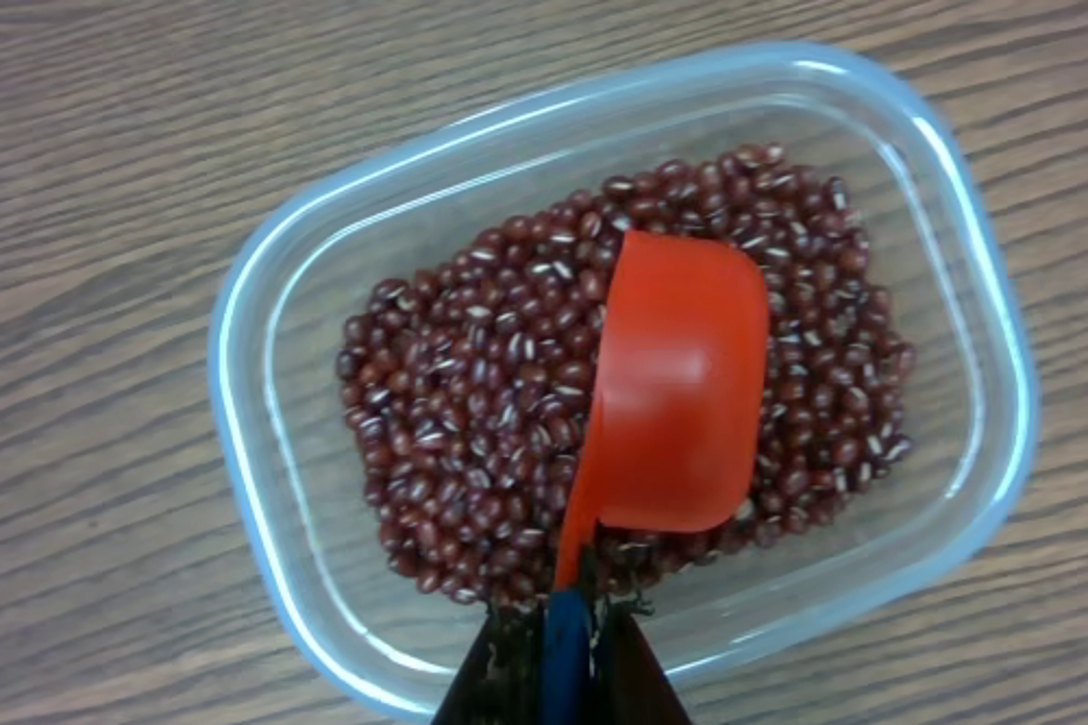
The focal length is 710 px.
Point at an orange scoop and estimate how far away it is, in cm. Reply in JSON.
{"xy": [664, 471], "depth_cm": 12.3}
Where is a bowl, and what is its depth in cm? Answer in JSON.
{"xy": [747, 99], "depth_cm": 14.9}
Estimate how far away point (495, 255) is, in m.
0.172
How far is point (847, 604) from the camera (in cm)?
14.4
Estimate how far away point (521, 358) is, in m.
0.166
